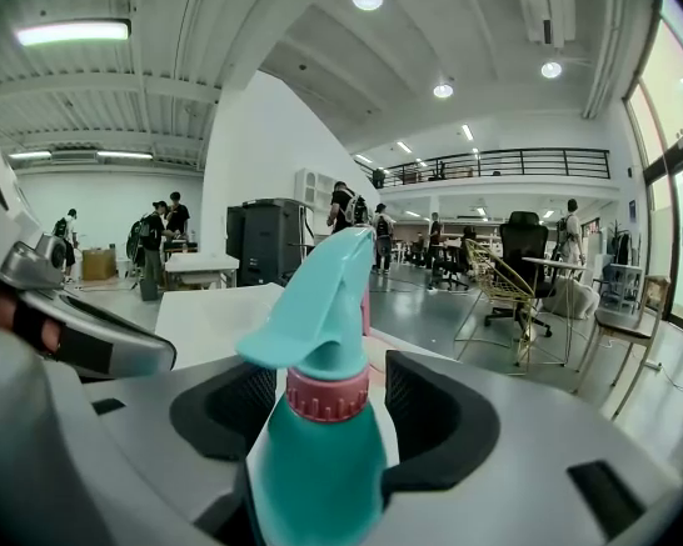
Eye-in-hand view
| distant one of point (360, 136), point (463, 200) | point (360, 136) |
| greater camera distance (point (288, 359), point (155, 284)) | point (155, 284) |
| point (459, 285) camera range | 10 feet |
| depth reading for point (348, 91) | 13 feet |
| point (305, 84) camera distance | 12 feet |
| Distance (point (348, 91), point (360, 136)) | 5 feet |
